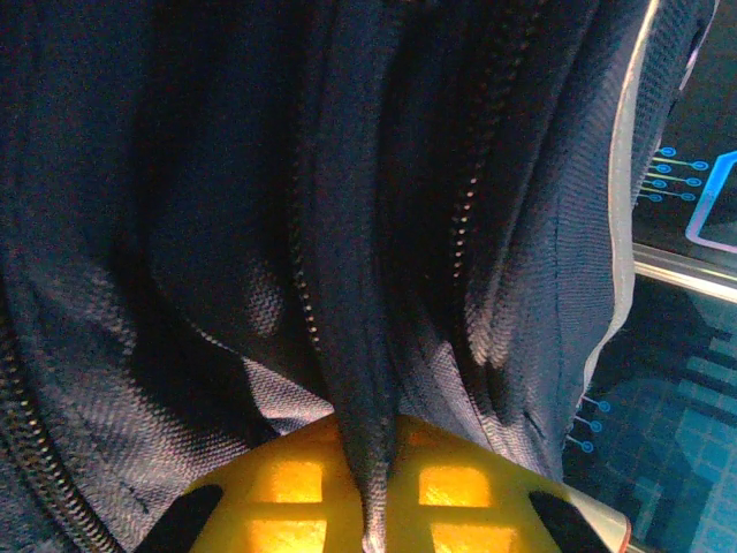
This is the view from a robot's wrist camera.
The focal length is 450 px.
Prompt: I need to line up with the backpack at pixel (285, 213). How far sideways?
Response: 1.4cm to the left.

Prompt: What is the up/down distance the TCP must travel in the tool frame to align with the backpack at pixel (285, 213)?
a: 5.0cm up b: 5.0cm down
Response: a: 5.0cm up

